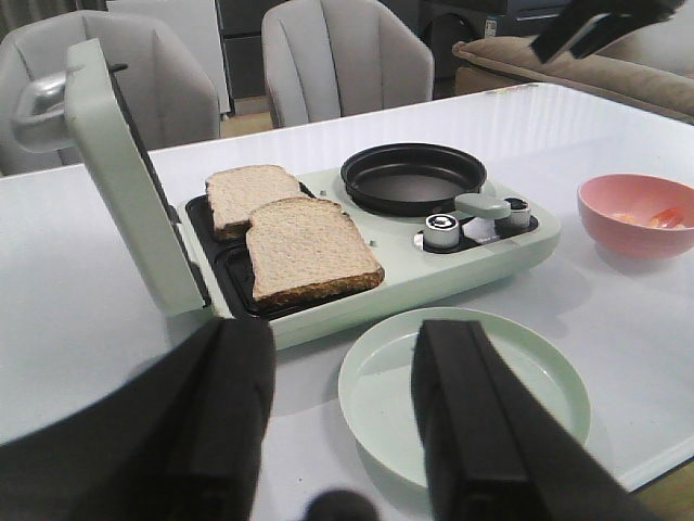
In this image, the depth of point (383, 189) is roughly 24.0 inches.
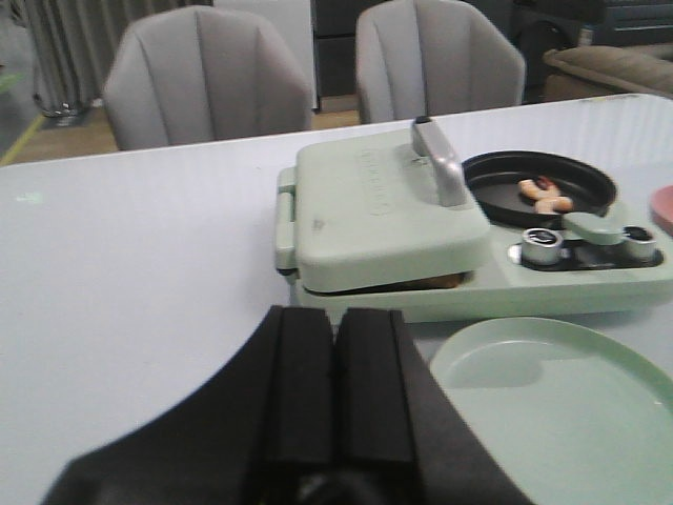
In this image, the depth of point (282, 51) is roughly 49.5 inches.
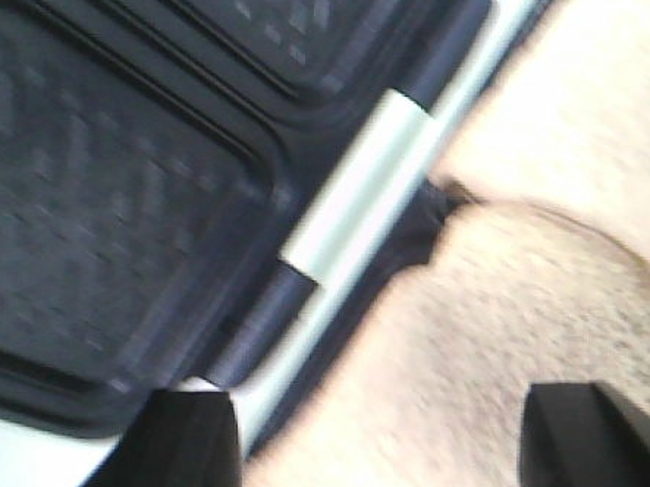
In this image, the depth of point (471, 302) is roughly 7.5 inches.
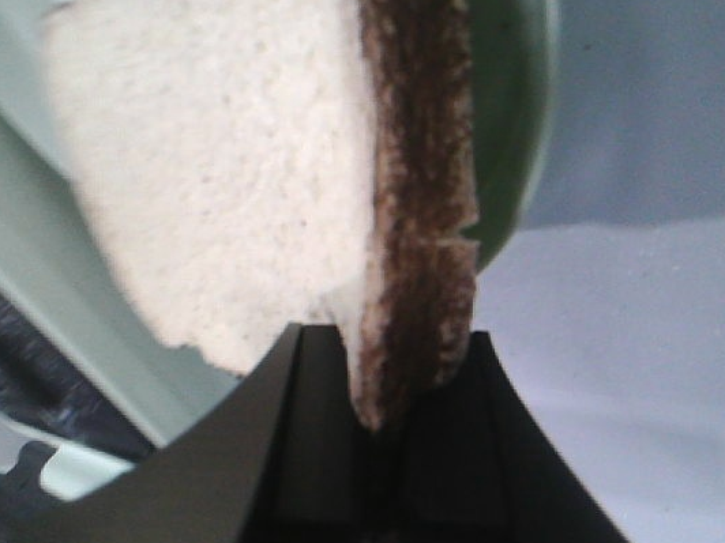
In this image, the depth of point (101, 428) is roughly 10.8 inches.
